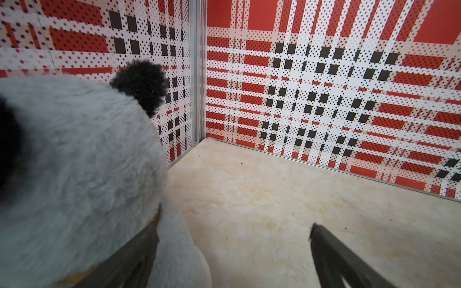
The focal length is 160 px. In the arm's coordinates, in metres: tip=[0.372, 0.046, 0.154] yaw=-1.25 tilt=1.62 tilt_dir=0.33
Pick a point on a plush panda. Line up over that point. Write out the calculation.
Plush panda: pixel (75, 161)
Spot straight below the gripper: below the image
Error right in the image: about -0.074 m
Error up in the image: about -0.004 m
Image right, in the arm's axes = (cos(yaw), sin(yaw)) = (cos(-1.25), sin(-1.25)) = (0.315, -0.949)
Image up, in the arm's axes = (-sin(yaw), cos(yaw)) = (0.949, 0.315)
Move = error right * image right + error up * image up = -0.074 * (0.315, -0.949) + (-0.004) * (0.949, 0.315) = (-0.027, 0.069) m
Target = tip + move = (0.372, 0.046) + (-0.027, 0.069) = (0.345, 0.115) m
Distance to move = sqrt((-0.027)^2 + 0.069^2) = 0.074 m
Already lined up (within 0.02 m)? 0.074 >= 0.02, so no
